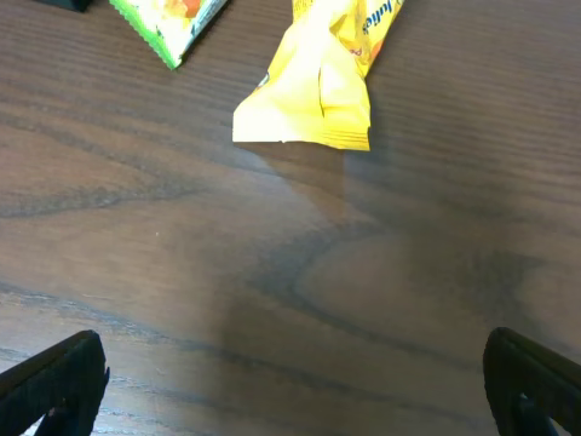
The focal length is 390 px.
1. Going to the Apollo packet at (168, 22) and then back again, does the gripper move rightward first, in the camera's view?
no
2. From the camera's view, to catch the yellow packet at (306, 104) before it topples sideways into the Apollo packet at (168, 22), put the support on its right or left side?
left
3. Ranking the objects by how close they appear to the image's bottom edge, closest first, does the Apollo packet at (168, 22) rank above the yellow packet at (306, 104)?
no
